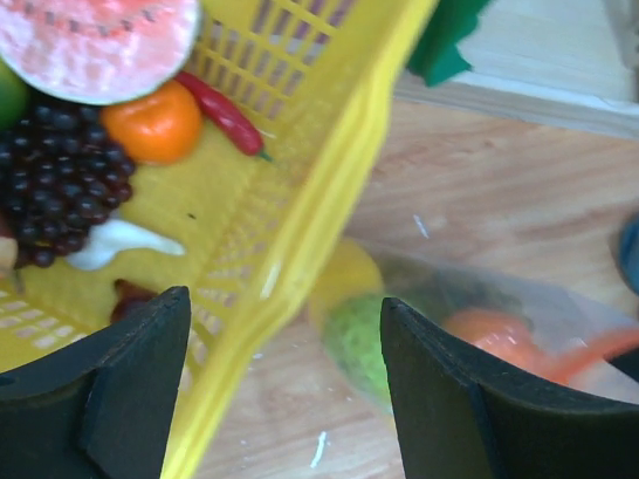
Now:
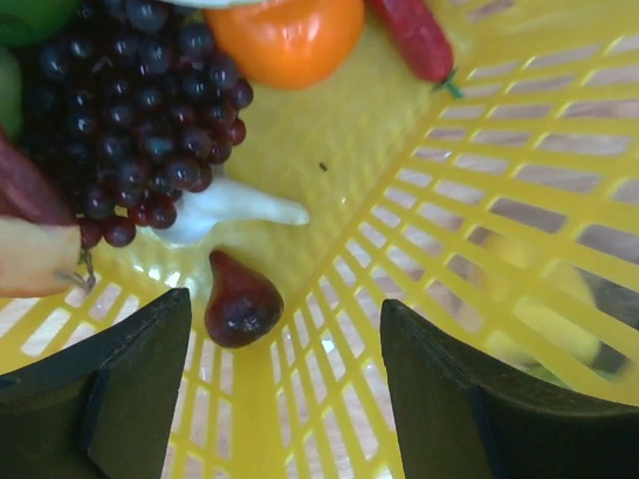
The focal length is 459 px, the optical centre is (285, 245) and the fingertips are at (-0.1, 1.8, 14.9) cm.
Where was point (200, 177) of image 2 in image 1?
[101, 212]
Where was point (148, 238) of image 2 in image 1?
[64, 265]
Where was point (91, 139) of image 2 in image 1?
[25, 194]
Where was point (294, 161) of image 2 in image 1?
[171, 213]
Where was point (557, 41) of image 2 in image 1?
[305, 115]
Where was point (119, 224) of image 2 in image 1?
[44, 250]
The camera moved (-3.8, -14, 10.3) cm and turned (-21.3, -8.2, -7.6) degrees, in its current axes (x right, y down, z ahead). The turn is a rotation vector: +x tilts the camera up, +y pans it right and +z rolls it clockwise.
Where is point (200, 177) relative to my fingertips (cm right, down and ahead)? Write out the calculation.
Same point in image 1: (101, 212)
Lens distortion: small
With the camera's turn undone = (101, 212) rotated by (21.3, 8.2, 7.6) degrees = (176, 11)
Shift in y = 11 - 177 = -166 px
Pixels from centre = 11 - 245 = -234 px
Depth = (focal length * move down - pixels from centre * move ahead) / shift = (459 * (-14) - (-234) * 10.3) / (-166) = (-6426 - (-2410.2)) / (-166) = -4015.8 / (-166) = 24.2 cm
Right of the camera = (x - centre x) * depth / focal length = (200 - 285) * 24.2 / 459 = -4.5 cm
Down from the camera = (y - centre y) * depth / focal length = (177 - 245) * 24.2 / 459 = -3.6 cm
From the fingertips = (right, down, depth) - fingertips = (-4.5, -3.6, 24.2) - (-0.1, 1.8, 14.9) = (-4.4, -5.4, 9.3) cm
Between the fingers? no
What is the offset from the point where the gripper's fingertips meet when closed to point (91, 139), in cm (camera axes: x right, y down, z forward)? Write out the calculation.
Same point in image 1: (25, 194)
Lens distortion: small
With the camera's turn undone = (25, 194) rotated by (21.3, 8.2, 7.6) degrees = (100, -18)
Shift in y = -18 - 139 = -157 px
Pixels from centre = -18 - 245 = -263 px
Depth = (focal length * move down - pixels from centre * move ahead) / shift = (459 * (-14) - (-263) * 10.3) / (-157) = (-6426 - (-2708.9)) / (-157) = -3717.1 / (-157) = 23.7 cm
Right of the camera = (x - centre x) * depth / focal length = (91 - 285) * 23.7 / 459 = -10.0 cm
Down from the camera = (y - centre y) * depth / focal length = (139 - 245) * 23.7 / 459 = -5.5 cm
From the fingertips = (right, down, depth) - fingertips = (-10.0, -5.5, 23.7) - (-0.1, 1.8, 14.9) = (-9.9, -7.3, 8.8) cm
Between the fingers? no
